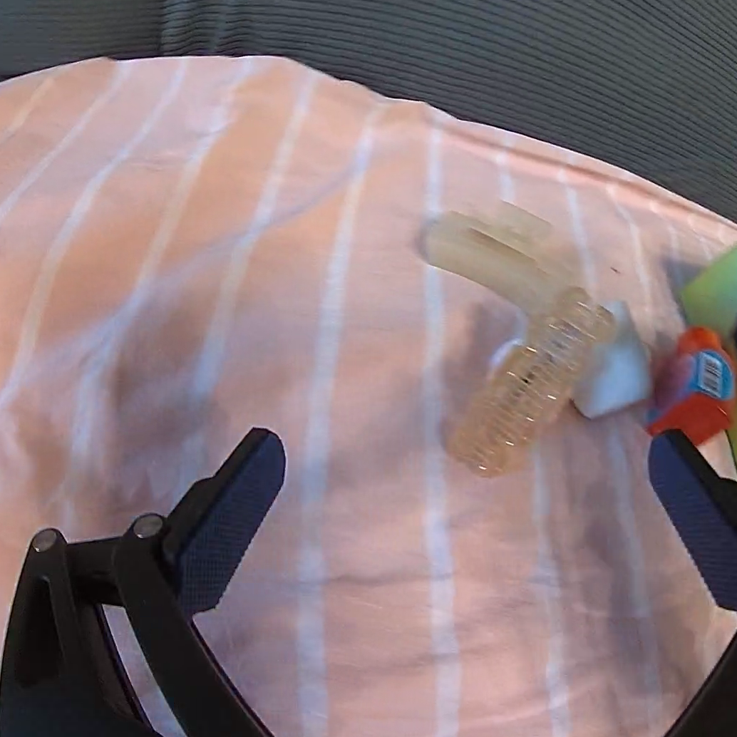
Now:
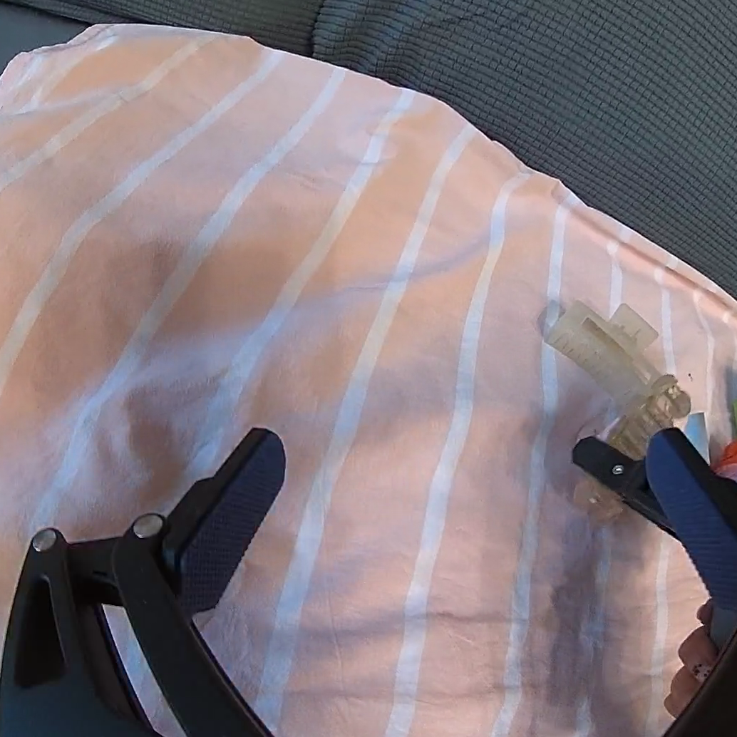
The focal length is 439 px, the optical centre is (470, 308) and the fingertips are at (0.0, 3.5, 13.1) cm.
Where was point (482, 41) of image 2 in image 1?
out of view
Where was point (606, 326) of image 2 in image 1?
[493, 231]
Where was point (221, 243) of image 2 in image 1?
[75, 240]
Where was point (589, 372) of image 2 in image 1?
[485, 284]
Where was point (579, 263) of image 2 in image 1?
[461, 178]
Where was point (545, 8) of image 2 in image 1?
out of view
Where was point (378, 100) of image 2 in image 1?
[221, 74]
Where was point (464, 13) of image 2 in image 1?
out of view
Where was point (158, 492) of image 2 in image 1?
[45, 482]
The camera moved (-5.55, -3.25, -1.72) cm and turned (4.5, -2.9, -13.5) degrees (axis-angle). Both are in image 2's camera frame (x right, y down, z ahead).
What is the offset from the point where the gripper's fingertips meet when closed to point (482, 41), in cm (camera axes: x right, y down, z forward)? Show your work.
In image 1: out of view, so can't triangulate
Depth by eye ≈ 26.3 cm
Right of the camera ≈ 0.9 cm
Down from the camera ≈ -18.5 cm
From the fingertips = (right, down, depth) − fingertips = (0.9, -18.5, 26.3) − (0.0, 3.5, 13.1) = (0.9, -22.0, 13.2) cm
Is that point where the fingertips would close? no
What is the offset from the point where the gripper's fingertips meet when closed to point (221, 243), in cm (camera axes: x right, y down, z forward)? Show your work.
In image 1: (75, 240)
Lens distortion: too large to triangulate
Depth by eye ≈ 17.1 cm
Right of the camera ≈ -11.1 cm
Down from the camera ≈ -2.9 cm
From the fingertips = (right, down, depth) − fingertips = (-11.1, -2.9, 17.1) − (0.0, 3.5, 13.1) = (-11.1, -6.4, 4.0) cm
Is that point where the fingertips would close? no
